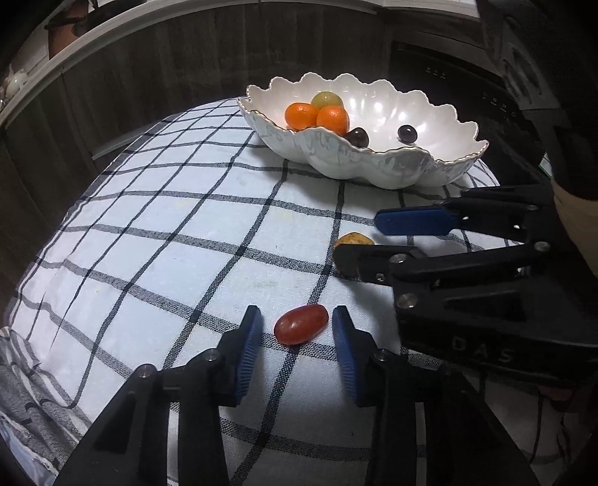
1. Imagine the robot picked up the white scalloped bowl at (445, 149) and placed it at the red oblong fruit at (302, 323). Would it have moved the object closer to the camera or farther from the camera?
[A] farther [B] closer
[B] closer
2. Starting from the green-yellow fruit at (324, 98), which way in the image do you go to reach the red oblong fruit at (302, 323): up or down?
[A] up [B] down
[B] down
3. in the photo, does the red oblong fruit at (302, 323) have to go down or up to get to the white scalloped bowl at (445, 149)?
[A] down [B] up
[B] up
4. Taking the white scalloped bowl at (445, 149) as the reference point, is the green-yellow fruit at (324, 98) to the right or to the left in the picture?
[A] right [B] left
[B] left
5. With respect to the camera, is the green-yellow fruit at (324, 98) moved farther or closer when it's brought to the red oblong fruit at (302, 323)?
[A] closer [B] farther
[A] closer
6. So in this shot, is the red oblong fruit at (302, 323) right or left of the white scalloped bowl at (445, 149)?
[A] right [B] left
[B] left
